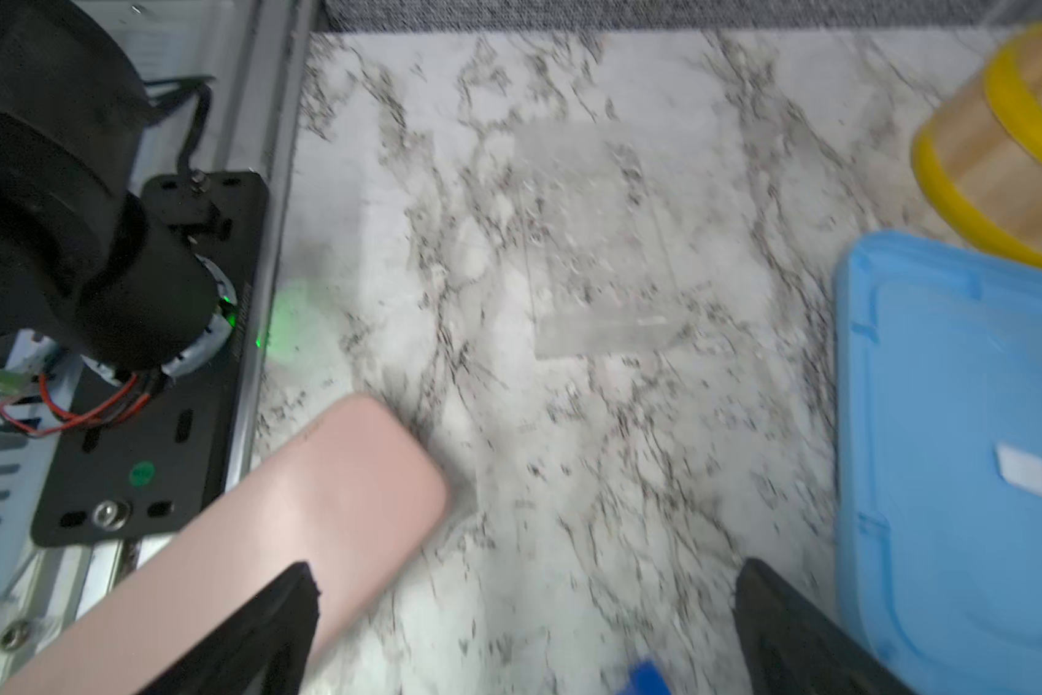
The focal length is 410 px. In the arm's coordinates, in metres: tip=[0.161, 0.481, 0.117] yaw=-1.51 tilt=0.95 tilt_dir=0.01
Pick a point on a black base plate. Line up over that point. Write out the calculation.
Black base plate: pixel (152, 464)
Spot straight below the gripper: (498, 585)
Gap right in the picture ≈ -0.157 m
Gap up in the picture ≈ 0.047 m
Picture right, in the arm's axes = (cos(yaw), sin(yaw)) = (cos(-1.51), sin(-1.51)) = (0.061, -0.998)
Picture up, in the arm's axes = (-sin(yaw), cos(yaw)) = (0.998, 0.061)
Move = gap right × picture right + gap up × picture up = -0.157 × (0.061, -0.998) + 0.047 × (0.998, 0.061) = (0.037, 0.160) m
Goal = tip + move = (0.161, 0.481) + (0.037, 0.160) = (0.198, 0.641) m
Length of the move = √(0.037² + 0.160²) = 0.164 m
Lined up before the move (within 0.02 m)? 0.164 ≥ 0.02, so no
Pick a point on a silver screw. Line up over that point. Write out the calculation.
Silver screw: pixel (111, 512)
Spot straight below the gripper: (498, 585)
Gap right in the picture ≈ -0.164 m
Gap up in the picture ≈ 0.027 m
Picture right, in the arm's axes = (cos(yaw), sin(yaw)) = (cos(-1.51), sin(-1.51)) = (0.061, -0.998)
Picture up, in the arm's axes = (-sin(yaw), cos(yaw)) = (0.998, 0.061)
Move = gap right × picture right + gap up × picture up = -0.164 × (0.061, -0.998) + 0.027 × (0.998, 0.061) = (0.017, 0.165) m
Goal = tip + move = (0.161, 0.481) + (0.017, 0.165) = (0.178, 0.646) m
Length of the move = √(0.017² + 0.165²) = 0.166 m
Lined up before the move (within 0.02 m)? 0.166 ≥ 0.02, so no
